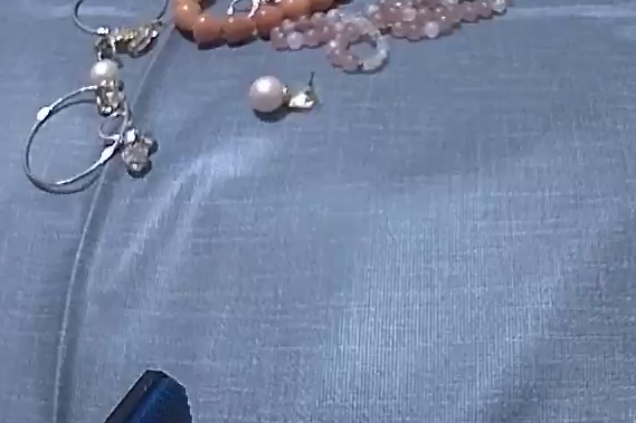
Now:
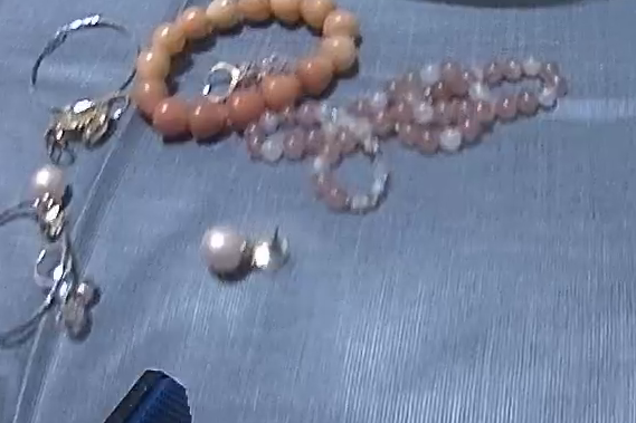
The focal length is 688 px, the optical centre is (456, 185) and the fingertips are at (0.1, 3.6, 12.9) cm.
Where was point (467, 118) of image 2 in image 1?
[443, 15]
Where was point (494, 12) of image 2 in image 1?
out of view
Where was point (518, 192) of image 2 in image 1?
[485, 58]
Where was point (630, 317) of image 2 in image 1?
[580, 122]
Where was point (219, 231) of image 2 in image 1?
[264, 81]
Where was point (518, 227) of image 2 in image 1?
[488, 76]
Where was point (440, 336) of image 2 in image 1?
[441, 140]
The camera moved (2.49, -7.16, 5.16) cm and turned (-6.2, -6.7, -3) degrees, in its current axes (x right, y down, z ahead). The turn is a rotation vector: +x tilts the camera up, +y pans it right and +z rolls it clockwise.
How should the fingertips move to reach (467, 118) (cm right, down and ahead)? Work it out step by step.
Same point in image 1: (443, 15)
Lens distortion: small
Without the rotation = (443, 15) rotated by (6.2, 6.7, 3) degrees = (536, -66)
Shift in y = -66 − 118 = -184 px
Pixels from centre = -66 − 185 = -251 px
Depth = (focal length × move down − pixels from centre × move ahead) ÷ shift = (688 × (-7.16) − (-251) × 5.16) ÷ (-184) = (-4926.08 − (-1295.16)) ÷ (-184) = -3630.92 ÷ (-184) = 19.7 cm
Right of the camera = (x − centre x) × depth ÷ focal length = (467 − 456) × 19.7 ÷ 688 = 0.3 cm
Down from the camera = (y − centre y) × depth ÷ focal length = (118 − 185) × 19.7 ÷ 688 = -1.9 cm
From the fingertips = (right, down, depth) − fingertips = (0.3, -1.9, 19.7) − (0.1, 3.6, 12.9) = (0.2, -5.5, 6.8) cm
If I closed now, would that point be between the fingertips? no
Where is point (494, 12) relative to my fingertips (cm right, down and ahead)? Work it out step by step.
Same point in image 1: out of view, so can't triangulate
Depth by eye ≈ 22.5 cm
Right of the camera ≈ 1.3 cm
Down from the camera ≈ -5.8 cm
From the fingertips = (right, down, depth) − fingertips = (1.3, -5.8, 22.5) − (0.1, 3.6, 12.9) = (1.2, -9.4, 9.6) cm
If I closed now, would that point be between the fingertips? no
